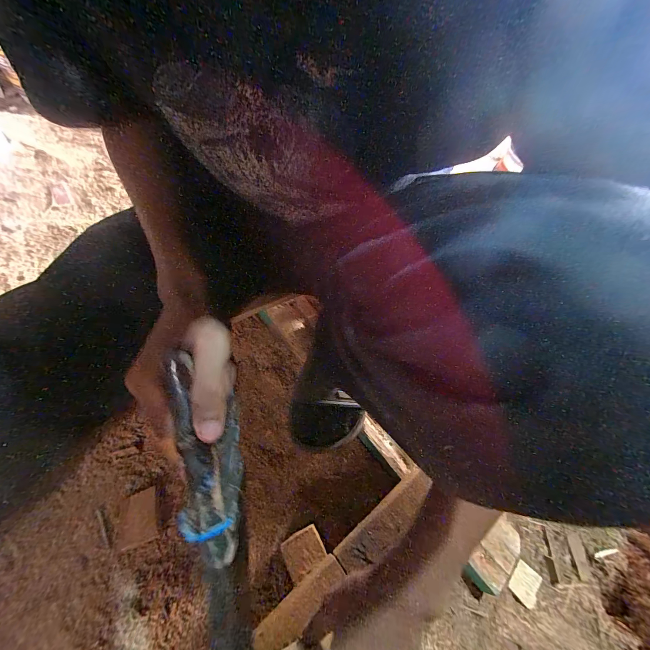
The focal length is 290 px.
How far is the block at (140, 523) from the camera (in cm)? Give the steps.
Edges: (154, 486), (121, 551)
Real span ≈ 9.9 cm
Span in pixels = √((154 − 121)² + (551 − 486)²) = 73 px
Distance from the camera = focal length × real span ÷ span in pixels = 290 × 9.9 ÷ 73 = 39.3 cm
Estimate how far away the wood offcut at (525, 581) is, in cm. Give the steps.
Edges: (519, 559), (531, 609)
Real span ≈ 6.8 cm
Span in pixels = √((531 − 519)² + (609 − 559)²) = 51 px
Distance from the camera = focal length × real span ÷ span in pixels = 290 × 6.8 ÷ 51 = 38.7 cm
